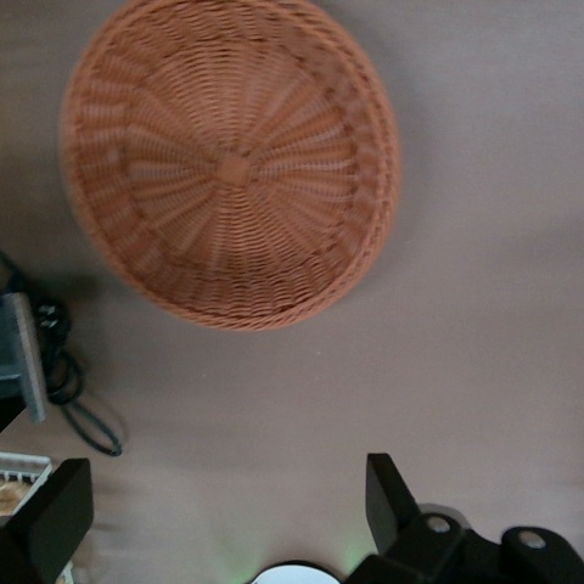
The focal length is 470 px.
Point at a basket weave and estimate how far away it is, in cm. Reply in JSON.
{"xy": [230, 149], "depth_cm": 43.1}
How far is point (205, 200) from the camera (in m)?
0.457
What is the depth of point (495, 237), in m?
0.453
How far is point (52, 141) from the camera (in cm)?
46.1
